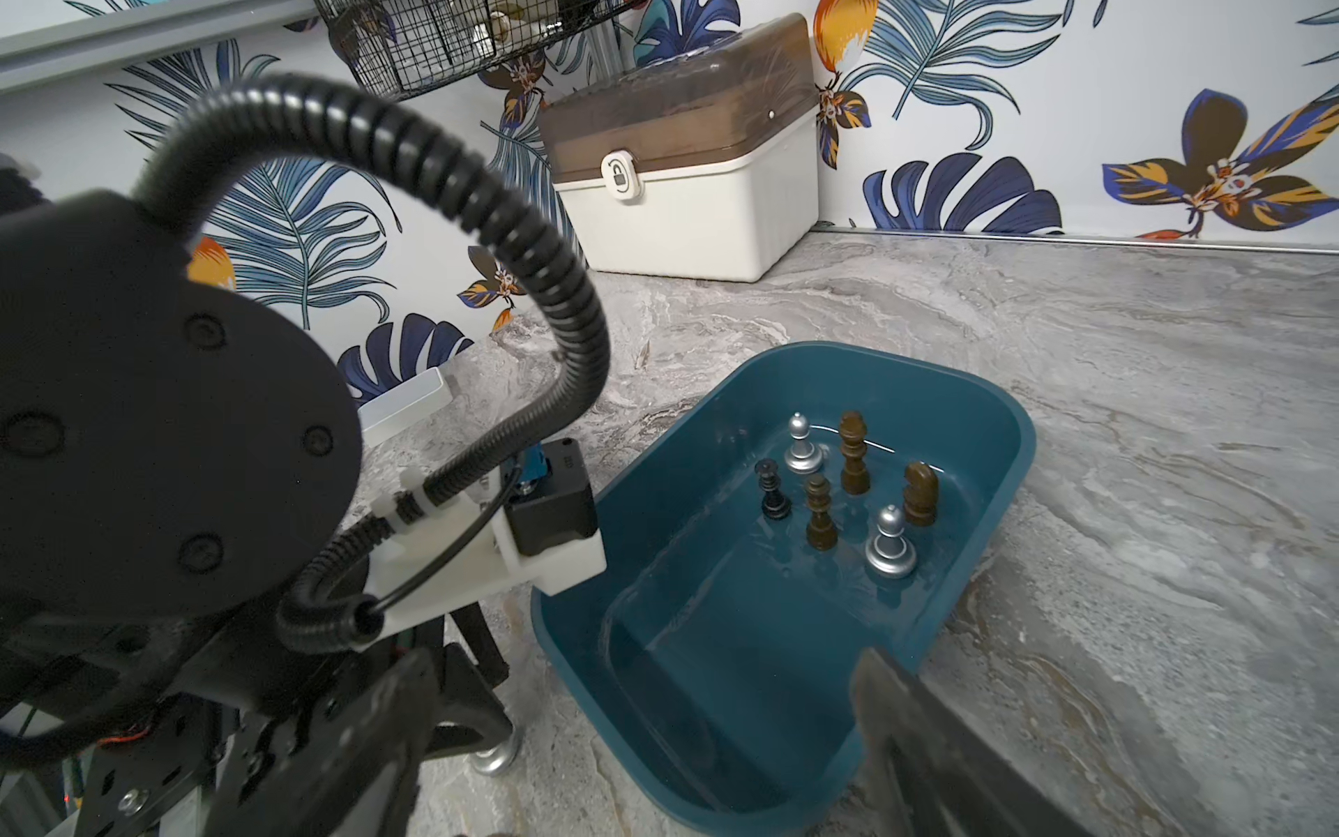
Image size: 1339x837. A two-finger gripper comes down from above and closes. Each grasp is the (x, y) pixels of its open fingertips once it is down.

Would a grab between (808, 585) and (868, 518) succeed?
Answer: No

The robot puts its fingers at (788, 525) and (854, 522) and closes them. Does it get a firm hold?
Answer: Yes

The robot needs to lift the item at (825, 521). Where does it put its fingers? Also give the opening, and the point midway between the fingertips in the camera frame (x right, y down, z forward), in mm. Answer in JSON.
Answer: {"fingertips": [[789, 525], [853, 524]], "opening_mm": 35, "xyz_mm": [100, 62, 271]}

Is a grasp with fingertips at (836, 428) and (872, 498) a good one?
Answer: Yes

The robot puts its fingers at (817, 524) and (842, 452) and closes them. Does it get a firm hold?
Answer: No

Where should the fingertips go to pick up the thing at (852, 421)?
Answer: [[823, 462], [885, 462]]

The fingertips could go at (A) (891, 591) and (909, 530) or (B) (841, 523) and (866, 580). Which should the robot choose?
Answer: A

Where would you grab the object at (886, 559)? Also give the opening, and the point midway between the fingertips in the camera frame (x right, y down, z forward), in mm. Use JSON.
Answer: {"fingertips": [[858, 529], [923, 582]], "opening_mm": 41, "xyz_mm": [130, 73, 253]}

